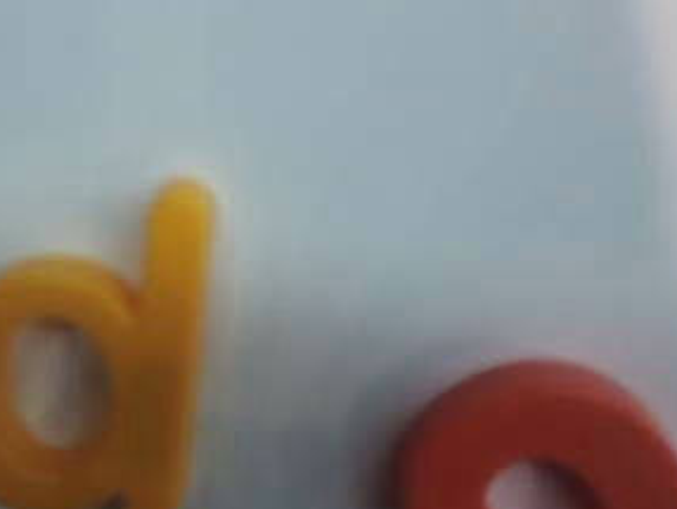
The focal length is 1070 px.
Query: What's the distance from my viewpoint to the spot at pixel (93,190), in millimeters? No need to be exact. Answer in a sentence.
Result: The depth of the spot at pixel (93,190) is 94 mm.
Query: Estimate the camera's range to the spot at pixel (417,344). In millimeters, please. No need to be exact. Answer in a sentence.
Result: The spot at pixel (417,344) lies at roughly 99 mm from the camera.
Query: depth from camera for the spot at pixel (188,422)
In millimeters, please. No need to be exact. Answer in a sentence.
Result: The image puts the spot at pixel (188,422) at a depth of 97 mm.
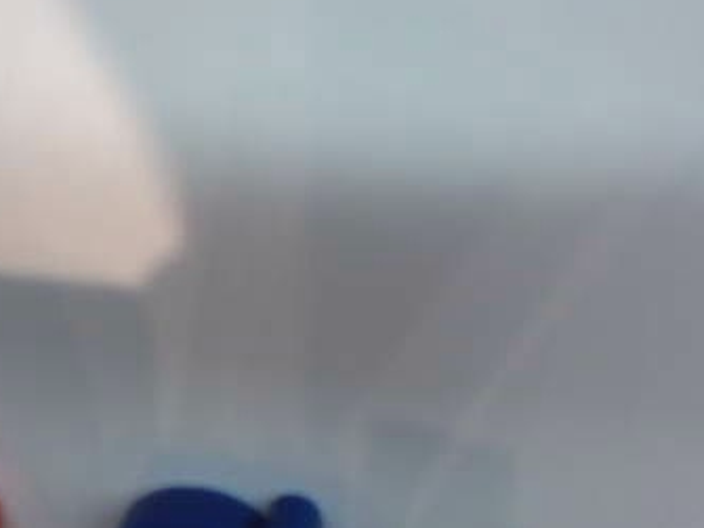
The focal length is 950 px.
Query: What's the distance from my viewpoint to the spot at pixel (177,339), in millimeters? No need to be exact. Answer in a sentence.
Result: The depth of the spot at pixel (177,339) is 90 mm.
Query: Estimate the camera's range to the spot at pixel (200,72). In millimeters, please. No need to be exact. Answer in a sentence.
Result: The spot at pixel (200,72) lies at roughly 79 mm from the camera.
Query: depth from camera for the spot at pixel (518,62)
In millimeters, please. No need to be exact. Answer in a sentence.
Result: The image puts the spot at pixel (518,62) at a depth of 76 mm.
